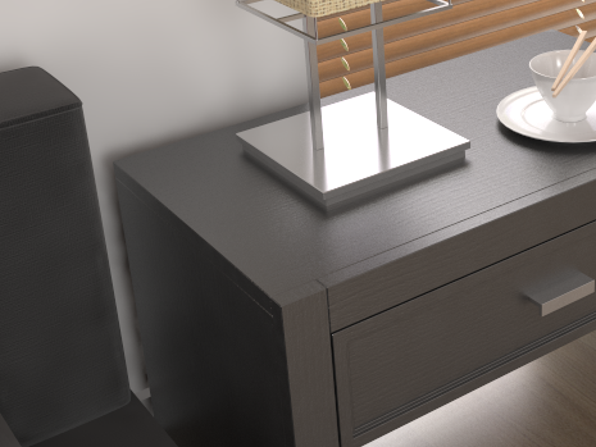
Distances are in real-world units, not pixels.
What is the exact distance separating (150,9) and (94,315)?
370mm

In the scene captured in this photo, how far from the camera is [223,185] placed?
129 centimetres

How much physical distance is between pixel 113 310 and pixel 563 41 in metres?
0.76

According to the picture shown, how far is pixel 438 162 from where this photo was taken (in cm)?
129

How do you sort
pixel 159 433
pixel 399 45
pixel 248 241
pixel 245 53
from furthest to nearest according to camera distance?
1. pixel 399 45
2. pixel 245 53
3. pixel 159 433
4. pixel 248 241

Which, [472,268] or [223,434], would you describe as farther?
[223,434]

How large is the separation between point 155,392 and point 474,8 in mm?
915

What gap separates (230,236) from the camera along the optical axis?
1.19 meters

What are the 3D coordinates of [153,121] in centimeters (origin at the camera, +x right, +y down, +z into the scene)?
(-18, -13, 143)

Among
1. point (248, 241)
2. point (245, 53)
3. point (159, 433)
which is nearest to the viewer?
point (248, 241)

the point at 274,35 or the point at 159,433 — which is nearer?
the point at 159,433

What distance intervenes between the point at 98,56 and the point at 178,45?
103 mm

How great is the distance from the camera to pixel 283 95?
151 cm

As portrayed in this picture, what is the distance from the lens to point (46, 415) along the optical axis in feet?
4.24

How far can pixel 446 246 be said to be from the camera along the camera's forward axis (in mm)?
1147

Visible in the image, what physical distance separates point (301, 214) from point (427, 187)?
0.14 meters

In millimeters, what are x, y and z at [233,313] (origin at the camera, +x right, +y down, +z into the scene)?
(-64, 90, 1175)

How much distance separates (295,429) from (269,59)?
0.54m

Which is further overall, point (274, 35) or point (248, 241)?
point (274, 35)

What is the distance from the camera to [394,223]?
1182 millimetres

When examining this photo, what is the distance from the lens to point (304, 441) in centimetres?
115

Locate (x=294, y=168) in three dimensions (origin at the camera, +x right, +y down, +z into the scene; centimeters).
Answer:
(0, -6, 127)

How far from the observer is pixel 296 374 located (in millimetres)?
1106
